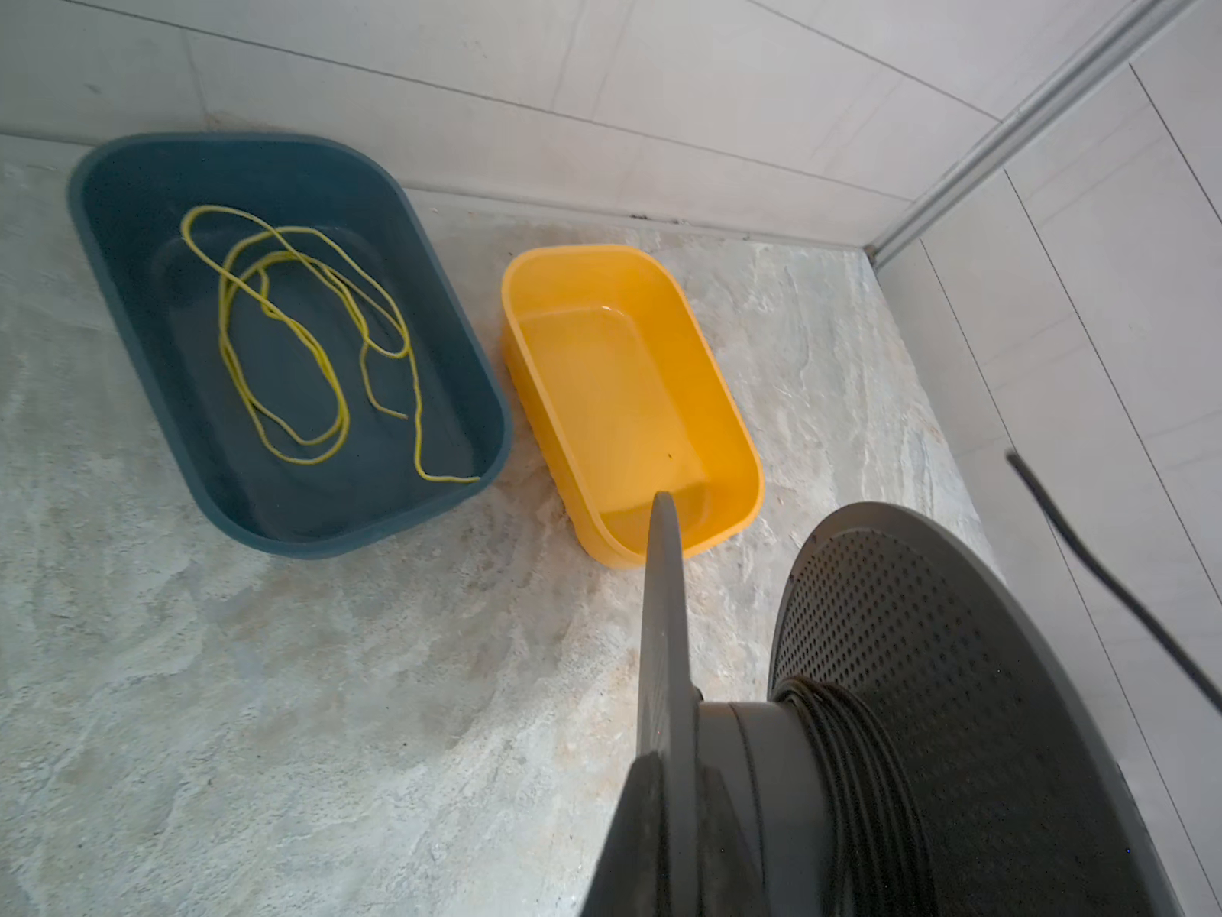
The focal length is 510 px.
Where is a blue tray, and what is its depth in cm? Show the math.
Pixel: (299, 510)
Edge pixels: (207, 133), (388, 535)
Size in the image = √((388 − 207)² + (535 − 133)²) = 441 px
Actual size ≈ 24.7 cm
Distance from the camera = focal length × actual size ÷ size in the image = 510 × 24.7 ÷ 441 = 28.6 cm
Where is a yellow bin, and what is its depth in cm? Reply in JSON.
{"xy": [614, 371], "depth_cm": 46.5}
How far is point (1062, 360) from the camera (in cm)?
64.6
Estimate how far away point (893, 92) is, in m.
0.536
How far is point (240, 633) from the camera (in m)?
0.289
